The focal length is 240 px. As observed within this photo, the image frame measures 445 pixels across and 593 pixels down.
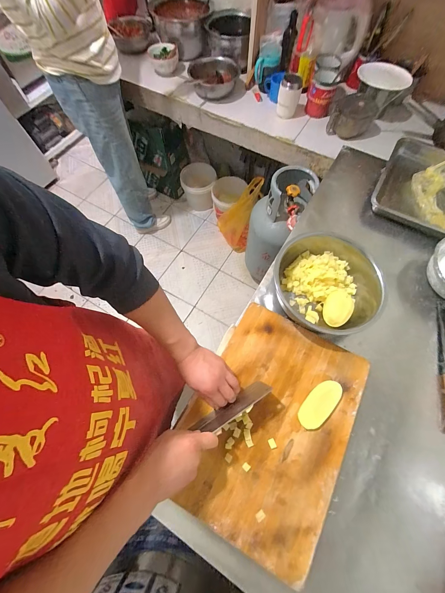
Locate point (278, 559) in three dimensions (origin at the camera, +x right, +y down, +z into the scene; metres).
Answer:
(0.098, 0.460, 0.414)

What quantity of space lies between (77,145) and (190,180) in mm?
1021

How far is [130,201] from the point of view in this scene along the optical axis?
140.6cm

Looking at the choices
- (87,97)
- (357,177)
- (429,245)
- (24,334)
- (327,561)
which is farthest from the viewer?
(87,97)

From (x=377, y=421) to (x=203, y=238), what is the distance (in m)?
1.436

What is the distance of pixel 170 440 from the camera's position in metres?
0.372

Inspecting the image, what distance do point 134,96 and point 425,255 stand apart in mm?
1459

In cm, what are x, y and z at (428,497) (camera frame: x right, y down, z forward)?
(39.3, 38.3, 45.0)

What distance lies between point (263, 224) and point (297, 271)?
0.456 metres

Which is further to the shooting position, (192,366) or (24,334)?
(192,366)

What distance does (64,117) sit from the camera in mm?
1880

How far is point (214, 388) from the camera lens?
438 millimetres

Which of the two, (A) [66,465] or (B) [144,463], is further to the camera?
(B) [144,463]

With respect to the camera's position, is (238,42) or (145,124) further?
(145,124)

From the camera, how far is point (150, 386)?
440 millimetres

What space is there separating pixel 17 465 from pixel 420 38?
1591mm

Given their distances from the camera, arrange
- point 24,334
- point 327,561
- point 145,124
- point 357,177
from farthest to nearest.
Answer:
point 145,124, point 357,177, point 327,561, point 24,334

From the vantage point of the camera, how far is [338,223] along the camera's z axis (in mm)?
762

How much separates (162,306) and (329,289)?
42.8 centimetres

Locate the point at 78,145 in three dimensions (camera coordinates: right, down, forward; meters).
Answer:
(-1.186, -1.248, 1.949)

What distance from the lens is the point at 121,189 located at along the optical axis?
1322 millimetres

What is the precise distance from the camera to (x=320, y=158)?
0.930 metres

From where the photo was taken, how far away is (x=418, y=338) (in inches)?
22.77
